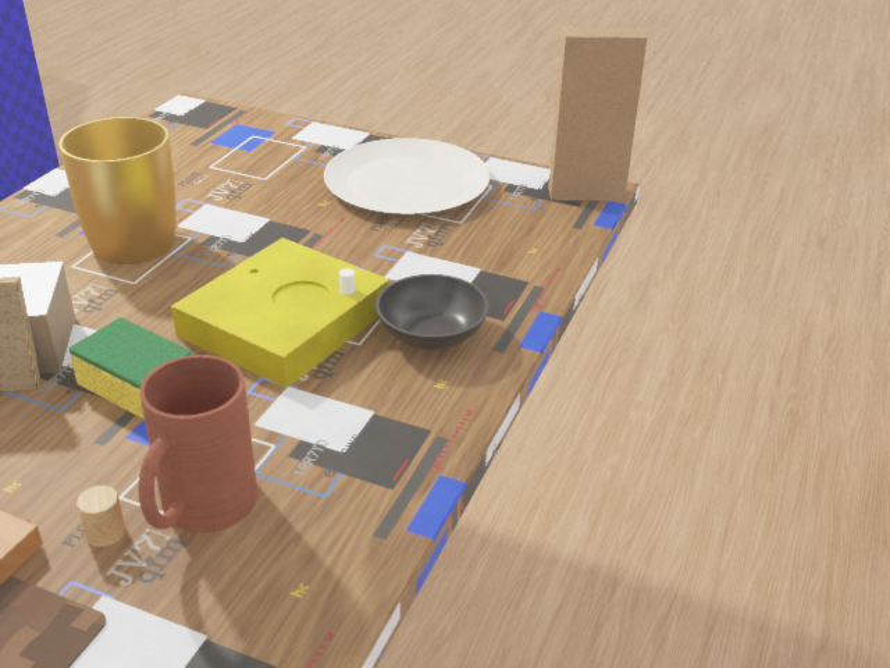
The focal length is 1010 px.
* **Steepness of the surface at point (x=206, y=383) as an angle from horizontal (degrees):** 90 degrees
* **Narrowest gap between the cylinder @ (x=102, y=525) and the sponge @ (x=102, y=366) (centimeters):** 10.4cm
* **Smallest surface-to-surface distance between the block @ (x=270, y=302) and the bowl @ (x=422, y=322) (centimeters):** 0.4cm
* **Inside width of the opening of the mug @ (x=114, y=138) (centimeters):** 9.5cm
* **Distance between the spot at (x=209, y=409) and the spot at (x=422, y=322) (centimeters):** 24.7cm
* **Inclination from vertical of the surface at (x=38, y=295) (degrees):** 90 degrees
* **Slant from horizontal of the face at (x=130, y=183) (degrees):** 89 degrees
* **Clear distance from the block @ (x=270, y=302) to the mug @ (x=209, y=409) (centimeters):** 9.9cm
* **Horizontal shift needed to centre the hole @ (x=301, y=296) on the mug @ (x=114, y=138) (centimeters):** 23.4cm
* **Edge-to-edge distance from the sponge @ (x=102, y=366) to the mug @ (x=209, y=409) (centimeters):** 7.0cm
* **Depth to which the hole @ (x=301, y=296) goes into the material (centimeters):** 0.3cm
